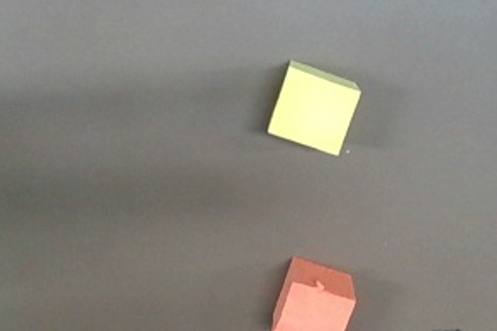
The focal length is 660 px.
Distance of the stray yellow cube @ (x=316, y=107) relative to the orange cube @ (x=316, y=304) (millimetres)? Answer: Straight line: 175 millimeters.
I'm about to grab the stray yellow cube @ (x=316, y=107). How wide is it (millimetres)? Answer: roughly 60 millimeters
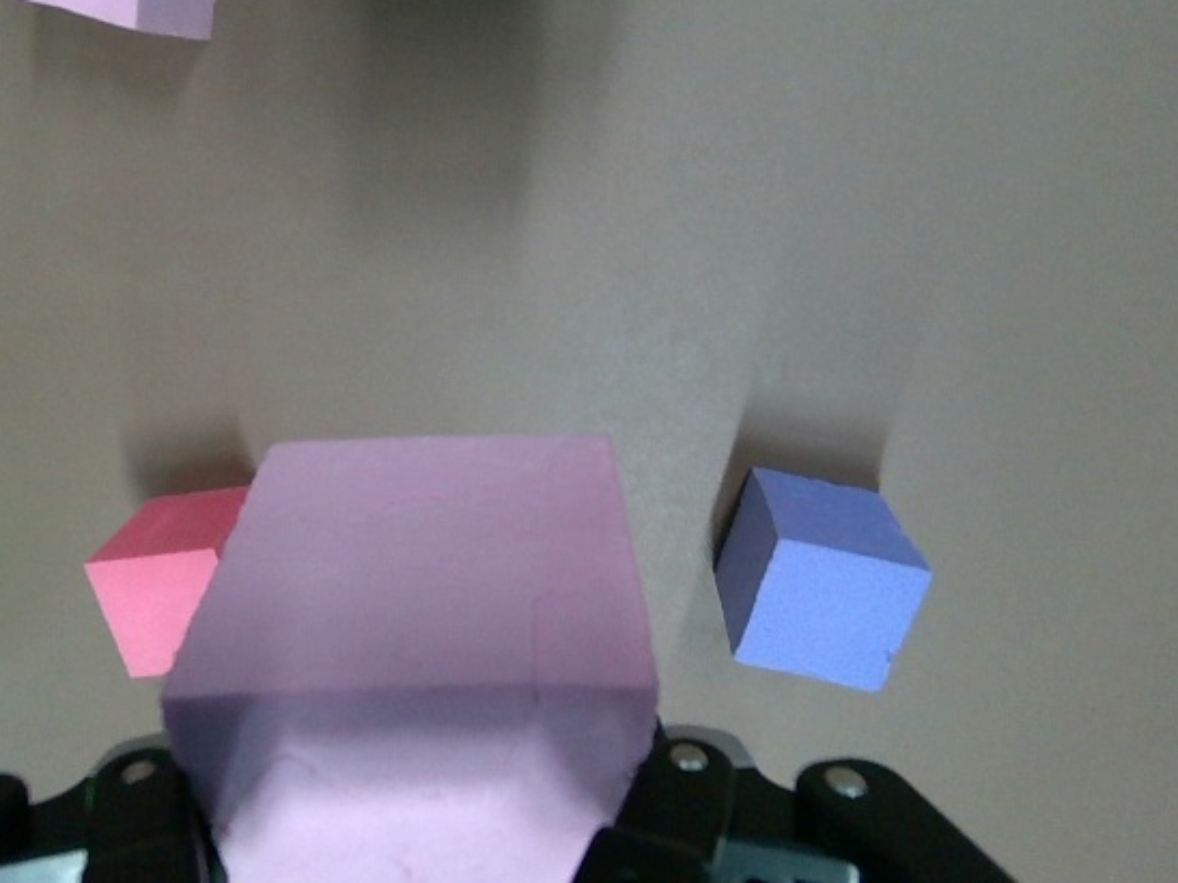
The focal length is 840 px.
I'm about to grab the purple block @ (x=821, y=571). How wide is it (millimetres)? Answer: roughly 83 millimeters
